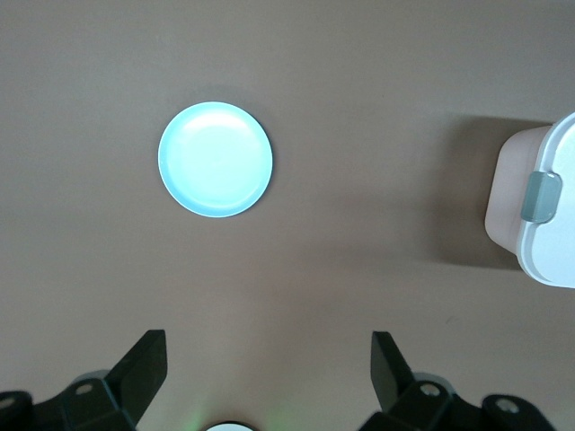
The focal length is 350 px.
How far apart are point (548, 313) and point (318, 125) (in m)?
0.550

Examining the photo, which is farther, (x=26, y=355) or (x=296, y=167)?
(x=26, y=355)

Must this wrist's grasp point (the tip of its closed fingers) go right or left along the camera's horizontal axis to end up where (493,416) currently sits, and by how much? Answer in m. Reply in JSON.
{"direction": "right", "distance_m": 0.065}

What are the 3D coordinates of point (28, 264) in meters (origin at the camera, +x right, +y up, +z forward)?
(-0.470, -0.081, 0.618)

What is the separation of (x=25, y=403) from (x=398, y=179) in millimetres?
568

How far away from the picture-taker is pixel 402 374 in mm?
116

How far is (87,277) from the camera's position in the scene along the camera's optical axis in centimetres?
62.3

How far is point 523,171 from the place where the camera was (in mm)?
487

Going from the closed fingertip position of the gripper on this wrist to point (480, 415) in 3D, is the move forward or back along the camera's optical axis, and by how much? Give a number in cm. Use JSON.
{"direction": "back", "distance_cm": 6.5}

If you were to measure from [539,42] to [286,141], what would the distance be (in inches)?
16.87

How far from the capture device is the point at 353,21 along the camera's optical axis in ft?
1.765

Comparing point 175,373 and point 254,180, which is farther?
point 175,373

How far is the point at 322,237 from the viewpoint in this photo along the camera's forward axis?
0.610m

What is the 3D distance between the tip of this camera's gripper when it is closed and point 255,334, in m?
0.510

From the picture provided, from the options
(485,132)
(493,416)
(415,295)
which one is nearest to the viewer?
(493,416)

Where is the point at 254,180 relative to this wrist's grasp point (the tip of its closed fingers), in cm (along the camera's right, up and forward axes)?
(-4.9, 12.6, 41.9)

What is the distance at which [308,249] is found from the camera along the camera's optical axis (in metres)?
0.614

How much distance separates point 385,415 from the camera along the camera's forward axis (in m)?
0.087

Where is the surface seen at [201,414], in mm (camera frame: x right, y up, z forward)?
(-176, -387, 685)

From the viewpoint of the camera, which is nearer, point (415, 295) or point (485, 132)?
point (485, 132)

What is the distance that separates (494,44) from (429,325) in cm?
49.0

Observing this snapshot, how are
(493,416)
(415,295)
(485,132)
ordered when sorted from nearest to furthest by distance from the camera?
(493,416)
(485,132)
(415,295)

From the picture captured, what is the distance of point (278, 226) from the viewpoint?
606mm

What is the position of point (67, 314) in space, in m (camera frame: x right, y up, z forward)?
(-0.412, -0.177, 0.639)

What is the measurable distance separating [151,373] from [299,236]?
18.91 inches

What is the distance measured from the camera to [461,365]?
2.177 ft

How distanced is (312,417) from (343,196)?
44.7cm
